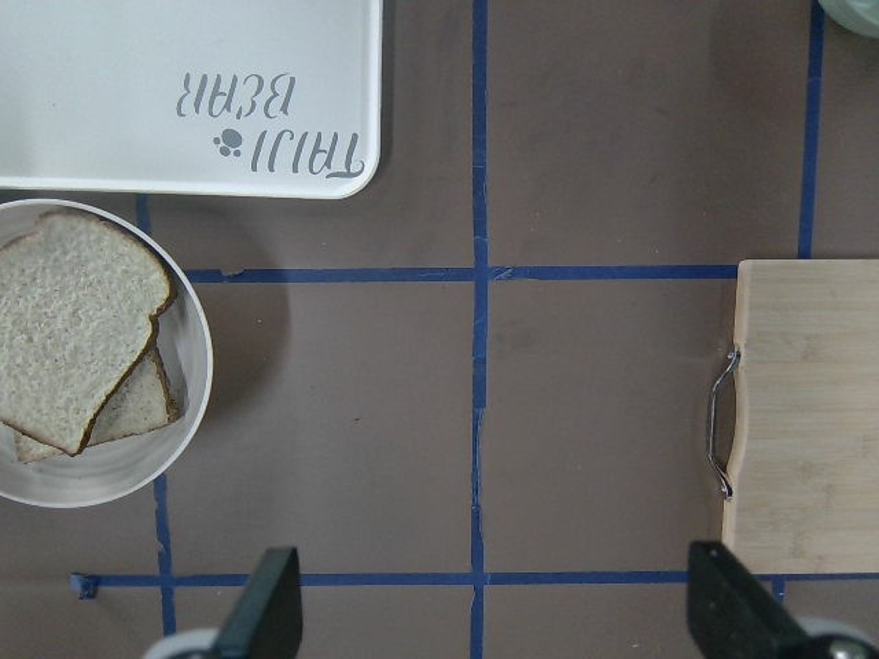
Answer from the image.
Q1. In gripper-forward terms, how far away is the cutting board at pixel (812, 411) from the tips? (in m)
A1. 0.305 metres

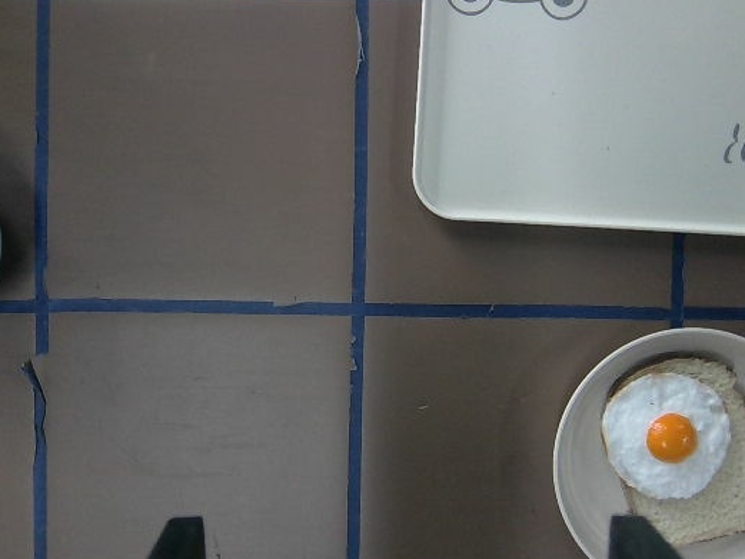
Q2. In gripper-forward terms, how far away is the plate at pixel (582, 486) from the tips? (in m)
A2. 0.322 metres

